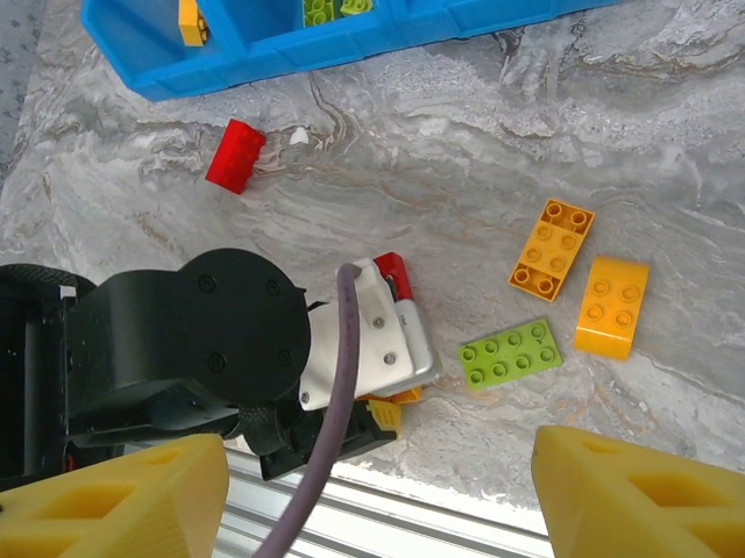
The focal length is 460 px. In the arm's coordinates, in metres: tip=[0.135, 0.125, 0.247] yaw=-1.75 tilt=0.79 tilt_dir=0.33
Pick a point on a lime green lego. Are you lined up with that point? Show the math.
Lime green lego: pixel (520, 351)
Where the gripper would land if it went straight down: (536, 403)
Error right in the image ≈ -0.005 m
Error up in the image ≈ 0.034 m
Image right, in the arm's axes = (cos(yaw), sin(yaw)) = (cos(-1.75), sin(-1.75)) = (-0.178, -0.984)
Image up, in the arm's axes = (-sin(yaw), cos(yaw)) = (0.984, -0.178)
Move = error right · image right + error up · image up = -0.005 · (-0.178, -0.984) + 0.034 · (0.984, -0.178) = (0.034, -0.001) m
New position = tip + move = (0.135, 0.125) + (0.034, -0.001) = (0.169, 0.124) m
Distance to move = √(0.034² + (-0.001)²) = 0.034 m
Lined up (within 0.02 m)? 0.034 ≥ 0.02, so no
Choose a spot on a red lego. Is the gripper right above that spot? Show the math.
Red lego: pixel (231, 167)
Where the gripper would land if it went straight down: (536, 403)
Error right in the image ≈ -0.247 m
Error up in the image ≈ 0.214 m
Image right, in the arm's axes = (cos(yaw), sin(yaw)) = (cos(-1.75), sin(-1.75)) = (-0.178, -0.984)
Image up, in the arm's axes = (-sin(yaw), cos(yaw)) = (0.984, -0.178)
Move = error right · image right + error up · image up = -0.247 · (-0.178, -0.984) + 0.214 · (0.984, -0.178) = (0.255, 0.205) m
New position = tip + move = (0.135, 0.125) + (0.255, 0.205) = (0.390, 0.330) m
Distance to move = √(0.255² + 0.205²) = 0.327 m
Lined up (within 0.02 m)? 0.327 ≥ 0.02, so no
